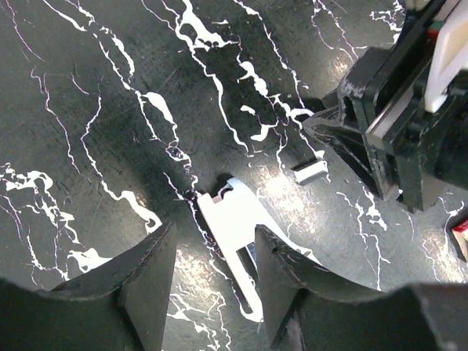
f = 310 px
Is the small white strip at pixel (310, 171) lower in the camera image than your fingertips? No.
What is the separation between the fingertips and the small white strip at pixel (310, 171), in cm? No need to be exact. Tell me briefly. Looks like 12 cm.
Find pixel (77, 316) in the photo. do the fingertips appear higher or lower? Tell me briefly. The fingertips are higher in the photo.
